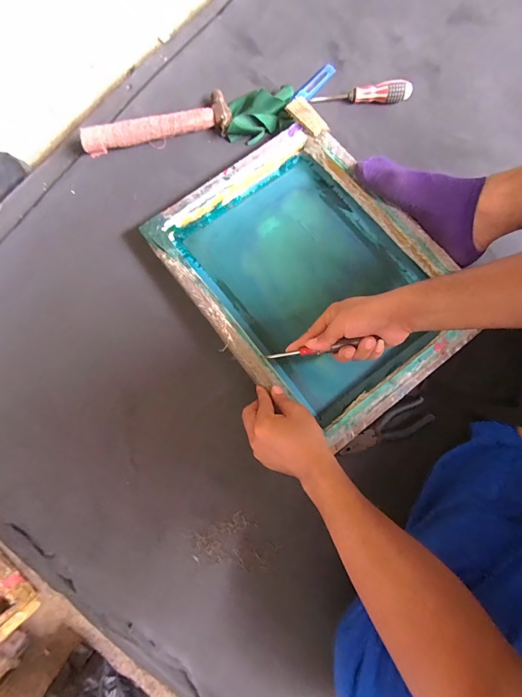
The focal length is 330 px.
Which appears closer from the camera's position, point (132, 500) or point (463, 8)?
point (132, 500)

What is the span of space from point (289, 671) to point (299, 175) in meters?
0.747

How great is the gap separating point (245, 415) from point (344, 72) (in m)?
0.687

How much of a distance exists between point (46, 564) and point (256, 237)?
56.2cm

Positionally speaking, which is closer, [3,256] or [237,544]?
[237,544]

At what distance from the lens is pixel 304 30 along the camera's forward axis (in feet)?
2.125

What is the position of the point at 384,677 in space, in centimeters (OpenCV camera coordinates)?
(12.3, 32.6, 33.2)

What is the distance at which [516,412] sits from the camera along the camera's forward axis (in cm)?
49.8

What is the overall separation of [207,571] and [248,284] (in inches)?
16.82

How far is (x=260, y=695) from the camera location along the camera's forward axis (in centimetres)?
42.4

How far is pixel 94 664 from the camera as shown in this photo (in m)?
0.444

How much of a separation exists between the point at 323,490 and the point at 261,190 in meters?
0.495

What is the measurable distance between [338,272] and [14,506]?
590 mm

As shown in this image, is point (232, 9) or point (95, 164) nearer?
point (95, 164)

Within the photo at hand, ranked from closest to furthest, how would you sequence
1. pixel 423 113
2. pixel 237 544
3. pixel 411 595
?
pixel 411 595 → pixel 237 544 → pixel 423 113

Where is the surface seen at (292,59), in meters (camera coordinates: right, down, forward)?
(0.059, -0.545, 0.632)

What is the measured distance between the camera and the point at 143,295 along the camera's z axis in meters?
0.557

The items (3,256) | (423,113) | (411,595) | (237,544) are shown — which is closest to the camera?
(411,595)

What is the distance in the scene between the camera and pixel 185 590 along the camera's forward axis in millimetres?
448

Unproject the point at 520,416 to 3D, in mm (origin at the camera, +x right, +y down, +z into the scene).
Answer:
(384, 100, 496)

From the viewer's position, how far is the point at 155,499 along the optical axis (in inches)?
18.82

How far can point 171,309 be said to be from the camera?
1.812 feet

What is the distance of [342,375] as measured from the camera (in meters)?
0.531
